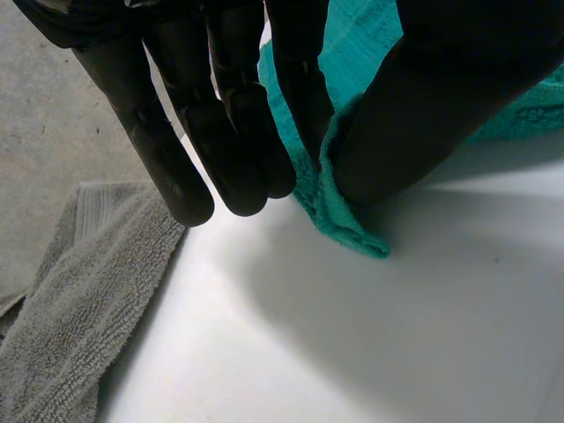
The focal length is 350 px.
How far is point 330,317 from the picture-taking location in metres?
0.12

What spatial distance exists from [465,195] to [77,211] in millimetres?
330

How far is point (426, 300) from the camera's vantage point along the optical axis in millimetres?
100

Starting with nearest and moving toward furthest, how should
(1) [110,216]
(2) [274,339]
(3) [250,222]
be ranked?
(2) [274,339], (3) [250,222], (1) [110,216]

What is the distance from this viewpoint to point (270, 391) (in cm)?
12.1

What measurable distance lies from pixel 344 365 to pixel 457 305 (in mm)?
38

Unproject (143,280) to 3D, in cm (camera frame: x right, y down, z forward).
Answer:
(-8.8, 4.2, 21.8)

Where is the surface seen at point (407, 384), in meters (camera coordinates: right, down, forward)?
(0.033, 0.044, 0.090)

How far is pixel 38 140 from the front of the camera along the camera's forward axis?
0.46 meters

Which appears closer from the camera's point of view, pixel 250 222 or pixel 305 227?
pixel 305 227

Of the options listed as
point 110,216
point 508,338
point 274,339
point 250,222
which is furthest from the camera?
point 110,216

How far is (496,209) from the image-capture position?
3.97 inches

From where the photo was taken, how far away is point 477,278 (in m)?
0.09

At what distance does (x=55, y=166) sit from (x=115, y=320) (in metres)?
0.38

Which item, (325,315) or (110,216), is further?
(110,216)

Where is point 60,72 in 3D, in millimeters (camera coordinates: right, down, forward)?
(-304, -194, 468)

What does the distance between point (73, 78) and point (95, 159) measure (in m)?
0.11

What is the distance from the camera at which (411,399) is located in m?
0.09

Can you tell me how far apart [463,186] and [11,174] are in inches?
21.20

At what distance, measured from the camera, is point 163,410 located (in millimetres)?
158

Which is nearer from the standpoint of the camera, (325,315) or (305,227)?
(325,315)

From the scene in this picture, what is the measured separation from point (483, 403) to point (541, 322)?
0.89 inches

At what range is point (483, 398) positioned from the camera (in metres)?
0.08
